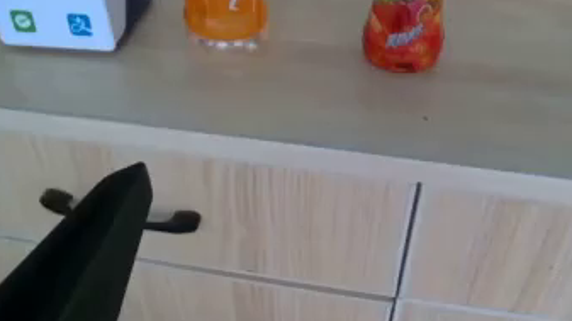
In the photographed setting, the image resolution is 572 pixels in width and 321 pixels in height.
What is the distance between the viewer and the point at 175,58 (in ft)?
1.507

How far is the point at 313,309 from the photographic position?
19.61 inches

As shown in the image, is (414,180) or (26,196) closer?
(414,180)

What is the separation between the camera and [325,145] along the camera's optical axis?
379mm

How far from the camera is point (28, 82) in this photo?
443 millimetres

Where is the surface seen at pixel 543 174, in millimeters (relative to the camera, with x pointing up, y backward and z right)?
(-9, -350, 169)

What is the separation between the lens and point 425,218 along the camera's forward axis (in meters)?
0.392

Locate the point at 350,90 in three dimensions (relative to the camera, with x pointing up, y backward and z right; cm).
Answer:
(5.2, -42.4, 5.0)

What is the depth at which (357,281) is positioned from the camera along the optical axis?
1.488 ft

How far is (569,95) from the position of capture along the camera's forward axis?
1.358 feet

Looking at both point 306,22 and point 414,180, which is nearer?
point 414,180

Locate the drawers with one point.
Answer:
(265,236)

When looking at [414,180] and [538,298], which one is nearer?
[414,180]

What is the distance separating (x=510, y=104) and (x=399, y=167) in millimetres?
110

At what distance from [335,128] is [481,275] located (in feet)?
0.564

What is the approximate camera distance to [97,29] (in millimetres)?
443

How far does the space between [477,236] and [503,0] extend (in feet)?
0.836

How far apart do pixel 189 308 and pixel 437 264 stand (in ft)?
0.818
